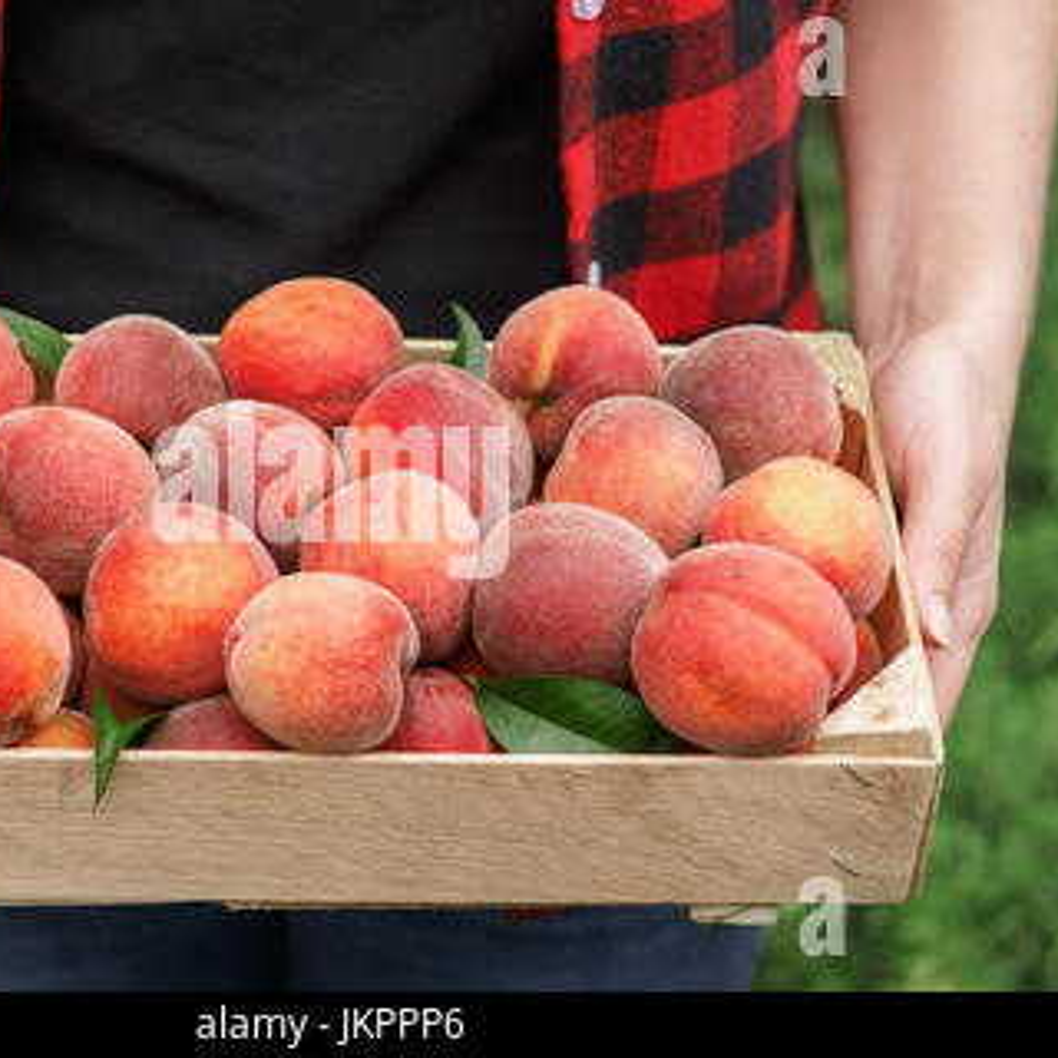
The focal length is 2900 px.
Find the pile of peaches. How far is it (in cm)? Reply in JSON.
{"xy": [322, 527], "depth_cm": 98.7}
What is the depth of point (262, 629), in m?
0.94
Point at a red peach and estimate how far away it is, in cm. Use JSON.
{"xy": [54, 487], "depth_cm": 99.3}
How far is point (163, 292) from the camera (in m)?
1.19
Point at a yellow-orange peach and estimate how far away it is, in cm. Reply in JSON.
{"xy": [742, 649], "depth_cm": 93.3}
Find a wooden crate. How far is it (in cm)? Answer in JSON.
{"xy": [325, 808], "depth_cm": 95.3}
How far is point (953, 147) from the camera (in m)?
1.19
